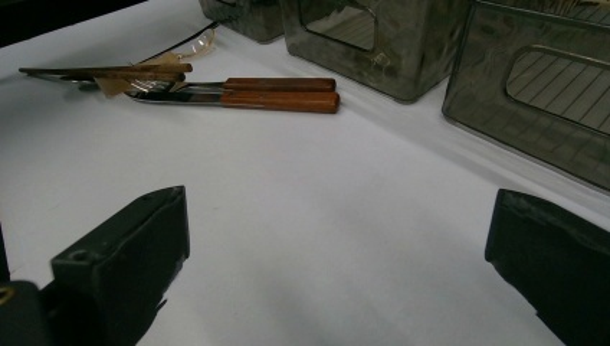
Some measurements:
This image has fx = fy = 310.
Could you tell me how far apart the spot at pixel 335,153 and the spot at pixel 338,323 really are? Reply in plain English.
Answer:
The Euclidean distance from the spot at pixel 335,153 to the spot at pixel 338,323 measures 10.7 cm.
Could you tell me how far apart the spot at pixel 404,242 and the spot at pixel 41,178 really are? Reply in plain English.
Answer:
The Euclidean distance from the spot at pixel 404,242 to the spot at pixel 41,178 measures 25.9 cm.
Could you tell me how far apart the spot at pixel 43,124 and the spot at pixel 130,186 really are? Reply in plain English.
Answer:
The Euclidean distance from the spot at pixel 43,124 to the spot at pixel 130,186 measures 14.6 cm.
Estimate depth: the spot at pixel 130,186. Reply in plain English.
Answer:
The spot at pixel 130,186 lies at roughly 21.2 cm from the camera.
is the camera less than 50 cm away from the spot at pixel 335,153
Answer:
Yes.
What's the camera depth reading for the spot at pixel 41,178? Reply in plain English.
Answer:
The camera's distance to the spot at pixel 41,178 comes out to 23.0 cm.
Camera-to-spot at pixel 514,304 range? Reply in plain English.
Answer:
Judging by eye, the spot at pixel 514,304 is 13.1 cm from the camera.
